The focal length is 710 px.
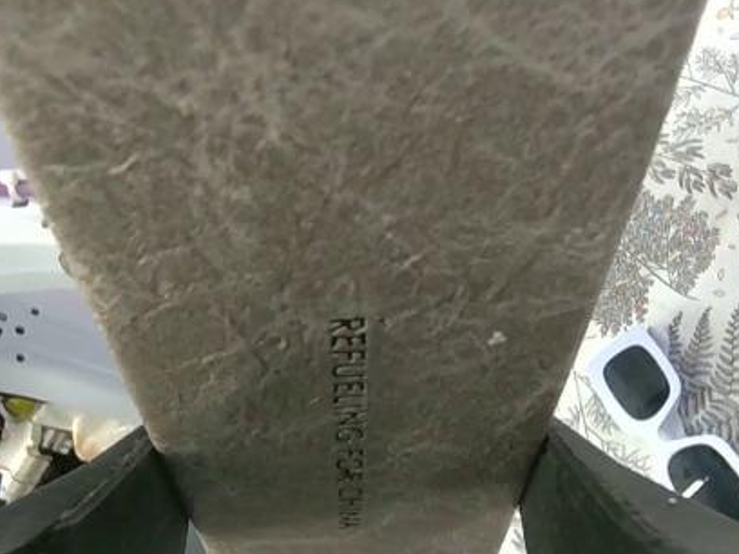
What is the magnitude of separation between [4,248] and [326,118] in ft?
1.012

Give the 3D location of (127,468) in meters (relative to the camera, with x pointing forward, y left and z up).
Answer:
(0.102, 0.036, -0.028)

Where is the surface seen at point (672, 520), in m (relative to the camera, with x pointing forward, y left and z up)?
(0.083, -0.036, -0.029)

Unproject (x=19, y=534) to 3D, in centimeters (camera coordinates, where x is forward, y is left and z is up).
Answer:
(7.7, 4.0, -2.9)

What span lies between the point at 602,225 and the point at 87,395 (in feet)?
1.473

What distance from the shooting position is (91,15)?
0.204ft

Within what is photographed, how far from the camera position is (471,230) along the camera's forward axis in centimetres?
8.3

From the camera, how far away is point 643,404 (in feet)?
1.323

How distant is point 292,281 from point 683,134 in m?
0.479

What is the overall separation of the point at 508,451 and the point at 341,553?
4.8 centimetres

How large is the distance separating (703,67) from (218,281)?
513 millimetres

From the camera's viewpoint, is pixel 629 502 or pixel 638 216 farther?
pixel 638 216

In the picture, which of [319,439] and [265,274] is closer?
[265,274]

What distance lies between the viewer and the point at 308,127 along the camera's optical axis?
72mm

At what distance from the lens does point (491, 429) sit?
0.113 metres

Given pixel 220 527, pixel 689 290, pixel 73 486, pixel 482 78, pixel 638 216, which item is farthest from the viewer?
pixel 638 216

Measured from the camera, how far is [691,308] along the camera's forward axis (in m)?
0.437

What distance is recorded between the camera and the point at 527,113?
2.84 inches

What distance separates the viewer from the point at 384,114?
0.234ft

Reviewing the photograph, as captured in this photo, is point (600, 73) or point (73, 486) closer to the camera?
point (600, 73)

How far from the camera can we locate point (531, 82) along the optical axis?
70mm

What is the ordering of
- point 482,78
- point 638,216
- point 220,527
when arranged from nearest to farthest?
1. point 482,78
2. point 220,527
3. point 638,216
